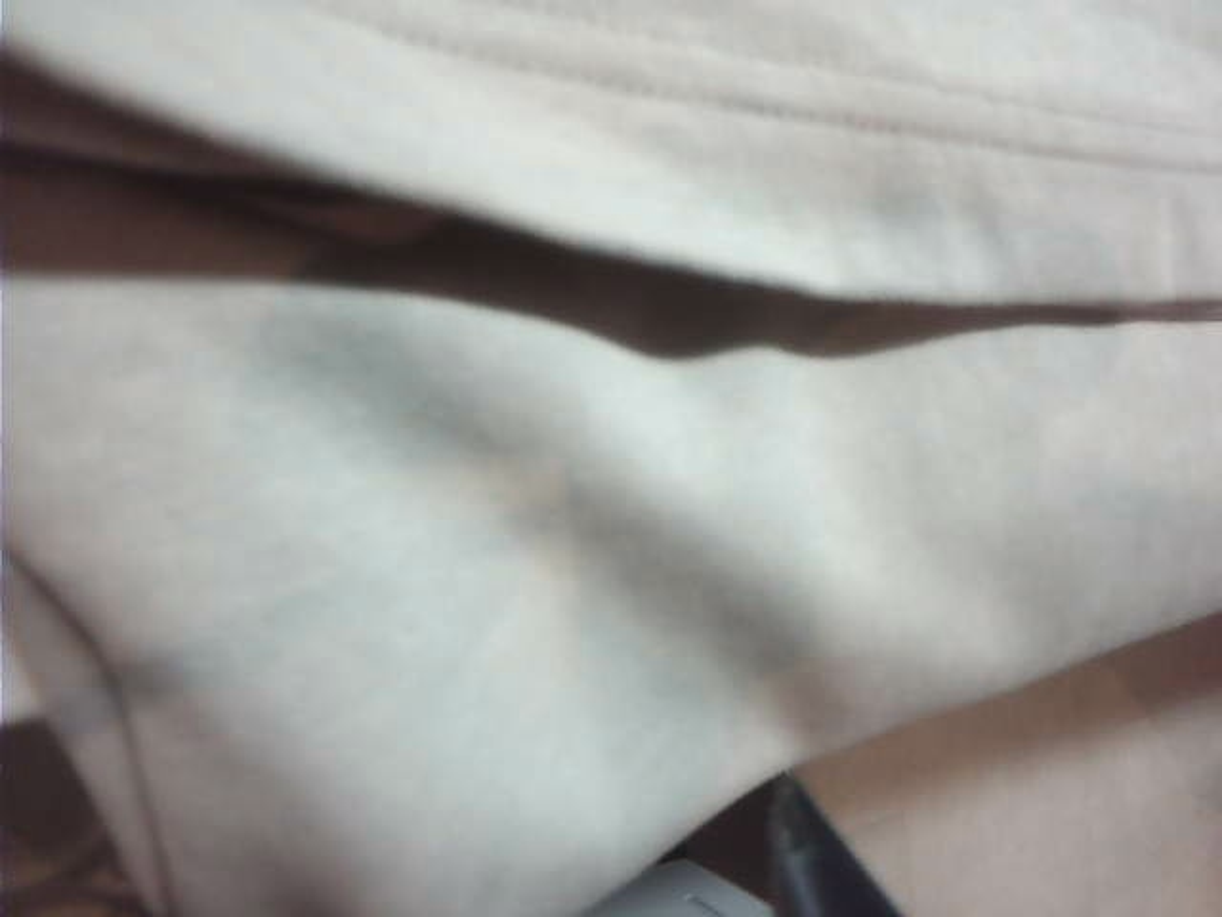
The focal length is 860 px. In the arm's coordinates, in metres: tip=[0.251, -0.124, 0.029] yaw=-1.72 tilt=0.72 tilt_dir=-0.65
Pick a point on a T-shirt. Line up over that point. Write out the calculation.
T-shirt: at (571, 537)
Going straight down, the gripper lands at: (542, 808)
Offset right in the image ≈ 0.000 m
Offset up in the image ≈ 0.029 m
Image right, in the arm's axes = (cos(yaw), sin(yaw)) = (cos(-1.72), sin(-1.72)) = (-0.149, -0.989)
Image up, in the arm's axes = (-sin(yaw), cos(yaw)) = (0.989, -0.149)
Move = offset right × image right + offset up × image up = 0.000 × (-0.149, -0.989) + 0.029 × (0.989, -0.149) = (0.029, -0.004) m
Target = tip + move = (0.251, -0.124) + (0.029, -0.004) = (0.280, -0.128) m
Distance to move = √(0.029² + (-0.004)²) = 0.029 m
Lined up to begin with (within 0.02 m)? 0.029 ≥ 0.02, so no
